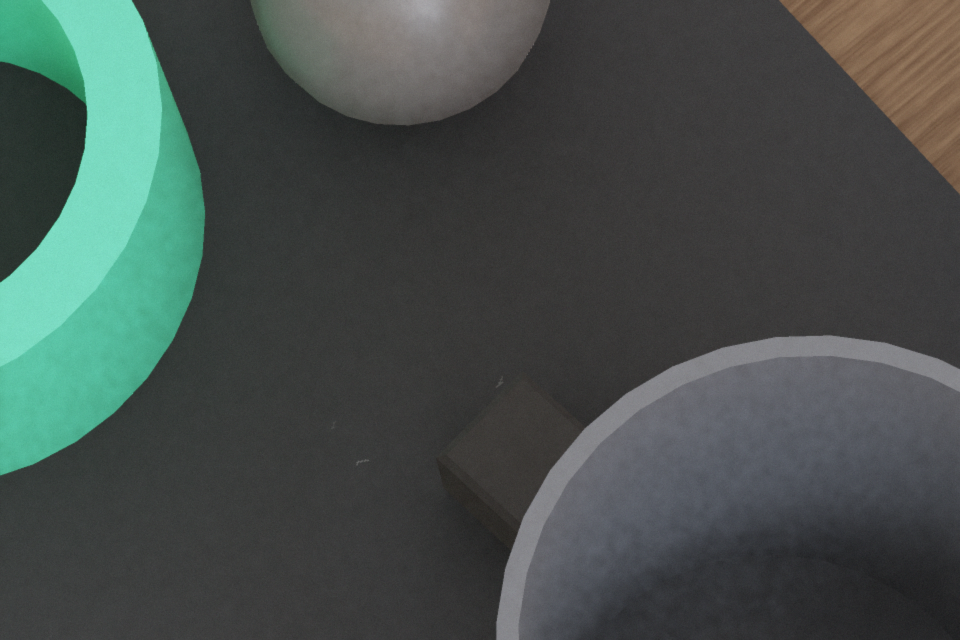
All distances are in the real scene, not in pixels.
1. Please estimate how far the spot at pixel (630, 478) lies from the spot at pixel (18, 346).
About 4.5 inches
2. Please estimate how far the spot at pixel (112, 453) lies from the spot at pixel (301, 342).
About 1.6 inches
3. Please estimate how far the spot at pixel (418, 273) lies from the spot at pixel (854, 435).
About 4.8 inches
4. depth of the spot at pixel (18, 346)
About 16.8 inches
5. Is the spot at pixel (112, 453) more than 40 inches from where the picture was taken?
Nope
